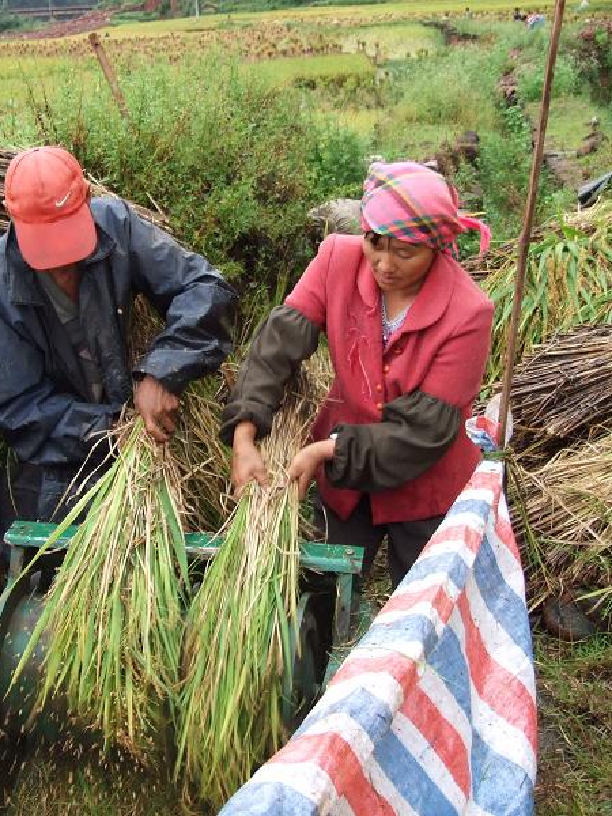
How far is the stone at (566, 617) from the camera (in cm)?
350.0
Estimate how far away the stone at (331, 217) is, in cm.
498.4
